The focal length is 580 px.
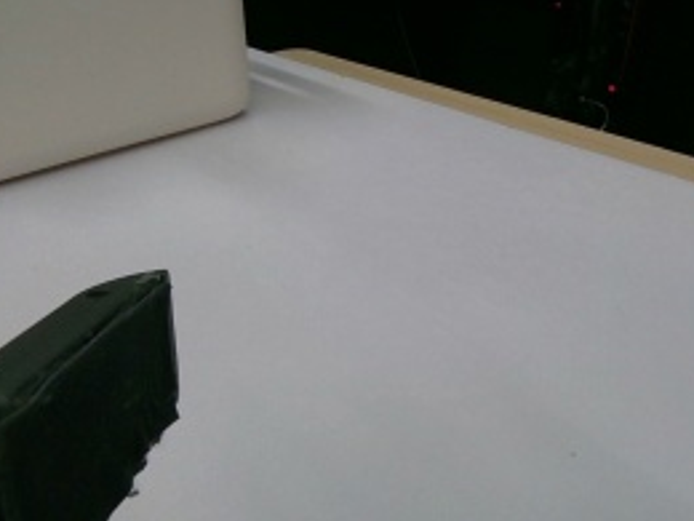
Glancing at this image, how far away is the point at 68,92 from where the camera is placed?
14.89 inches

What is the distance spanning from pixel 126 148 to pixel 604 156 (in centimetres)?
34.5

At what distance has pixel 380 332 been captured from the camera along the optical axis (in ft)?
0.833

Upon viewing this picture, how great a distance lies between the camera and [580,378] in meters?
0.224

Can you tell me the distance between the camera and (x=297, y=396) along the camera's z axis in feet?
0.738

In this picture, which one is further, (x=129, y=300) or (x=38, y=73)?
(x=38, y=73)

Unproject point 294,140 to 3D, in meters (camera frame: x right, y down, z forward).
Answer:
(-0.038, -0.091, 0.441)

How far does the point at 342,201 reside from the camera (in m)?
0.356

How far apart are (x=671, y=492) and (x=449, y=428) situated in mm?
75

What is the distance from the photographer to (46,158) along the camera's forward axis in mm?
392

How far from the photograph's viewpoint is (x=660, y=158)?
0.432m

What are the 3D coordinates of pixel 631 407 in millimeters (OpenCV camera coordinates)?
(107, 55, 210)

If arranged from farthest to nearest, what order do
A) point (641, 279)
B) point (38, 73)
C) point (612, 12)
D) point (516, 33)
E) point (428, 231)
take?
point (612, 12), point (516, 33), point (38, 73), point (428, 231), point (641, 279)

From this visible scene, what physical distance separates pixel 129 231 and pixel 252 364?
0.137m

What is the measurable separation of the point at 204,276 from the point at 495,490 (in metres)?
0.173

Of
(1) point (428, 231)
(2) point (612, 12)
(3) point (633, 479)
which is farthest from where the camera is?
(2) point (612, 12)

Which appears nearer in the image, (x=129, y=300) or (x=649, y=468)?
(x=129, y=300)

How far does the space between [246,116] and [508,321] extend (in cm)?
31.5

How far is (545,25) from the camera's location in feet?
4.570

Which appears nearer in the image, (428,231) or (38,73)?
(428,231)

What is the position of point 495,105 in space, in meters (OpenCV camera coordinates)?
(0.143, -0.149, 0.544)

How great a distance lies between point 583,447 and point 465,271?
0.112 metres

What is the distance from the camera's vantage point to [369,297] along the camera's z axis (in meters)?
0.275
